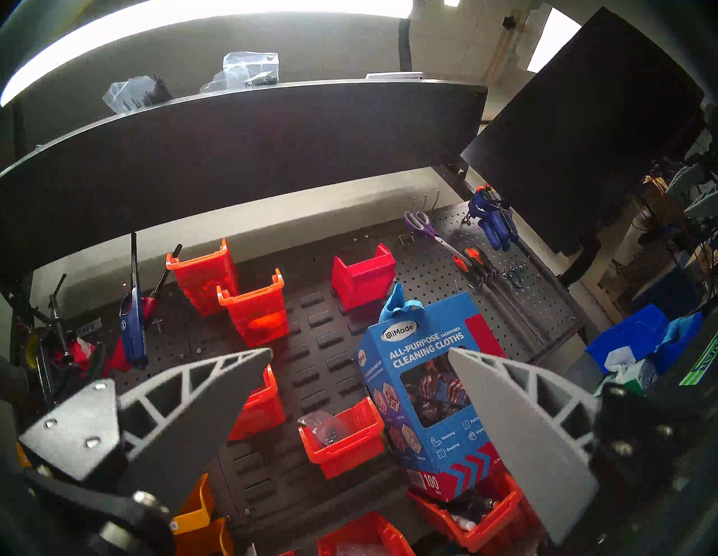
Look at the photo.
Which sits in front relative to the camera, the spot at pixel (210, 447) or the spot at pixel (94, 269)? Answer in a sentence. Of the two, the spot at pixel (210, 447) and the spot at pixel (94, 269), the one nearest the camera is the spot at pixel (210, 447).
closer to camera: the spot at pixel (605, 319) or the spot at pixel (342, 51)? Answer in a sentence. Looking at the spot at pixel (605, 319) and the spot at pixel (342, 51), what sits nearer the lens is the spot at pixel (605, 319).
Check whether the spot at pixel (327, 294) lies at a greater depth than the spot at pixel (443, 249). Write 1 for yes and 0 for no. 0
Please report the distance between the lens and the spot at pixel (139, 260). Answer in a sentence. The distance from the camera to the spot at pixel (139, 260) comes out to 28.3 inches.
